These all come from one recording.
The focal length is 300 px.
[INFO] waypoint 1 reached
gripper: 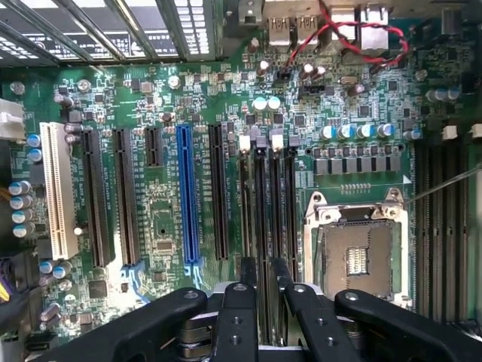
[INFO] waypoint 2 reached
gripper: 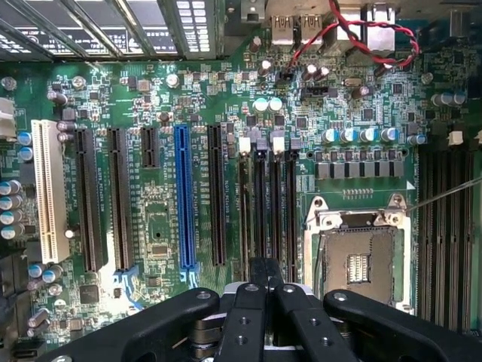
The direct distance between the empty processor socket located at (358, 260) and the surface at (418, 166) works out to eight centimetres.
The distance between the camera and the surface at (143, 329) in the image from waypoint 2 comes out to eight centimetres.
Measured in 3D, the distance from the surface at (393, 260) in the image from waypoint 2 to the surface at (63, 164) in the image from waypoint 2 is twenty-three centimetres.
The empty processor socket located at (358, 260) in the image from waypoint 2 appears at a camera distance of twenty centimetres.
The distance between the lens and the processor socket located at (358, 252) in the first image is twenty-one centimetres.
